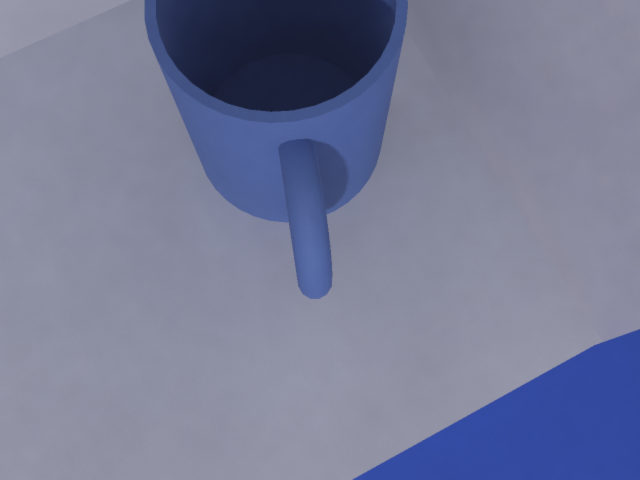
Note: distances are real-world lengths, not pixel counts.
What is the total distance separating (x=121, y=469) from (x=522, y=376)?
0.136 meters

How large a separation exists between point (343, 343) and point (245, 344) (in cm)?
3.3

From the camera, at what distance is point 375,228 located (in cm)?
25.6

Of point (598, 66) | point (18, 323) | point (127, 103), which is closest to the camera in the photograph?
point (598, 66)

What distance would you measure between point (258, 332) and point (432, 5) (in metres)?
0.126

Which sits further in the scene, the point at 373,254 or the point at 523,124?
the point at 373,254

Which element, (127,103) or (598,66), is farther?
(127,103)

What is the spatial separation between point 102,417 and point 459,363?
120 mm

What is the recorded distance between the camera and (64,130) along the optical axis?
266 mm

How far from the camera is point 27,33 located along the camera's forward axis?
26.9cm

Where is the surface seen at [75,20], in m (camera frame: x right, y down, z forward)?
(-0.094, -0.084, 0.276)

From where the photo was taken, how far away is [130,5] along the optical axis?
0.919ft

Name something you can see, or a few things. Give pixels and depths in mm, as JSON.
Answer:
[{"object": "mug", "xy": [283, 76], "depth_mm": 267}]

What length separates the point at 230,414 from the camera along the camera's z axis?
0.238m

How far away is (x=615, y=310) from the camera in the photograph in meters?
0.225

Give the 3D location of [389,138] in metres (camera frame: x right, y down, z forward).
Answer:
(0.026, -0.037, 0.265)

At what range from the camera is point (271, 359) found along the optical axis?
0.243m

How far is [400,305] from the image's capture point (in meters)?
0.248
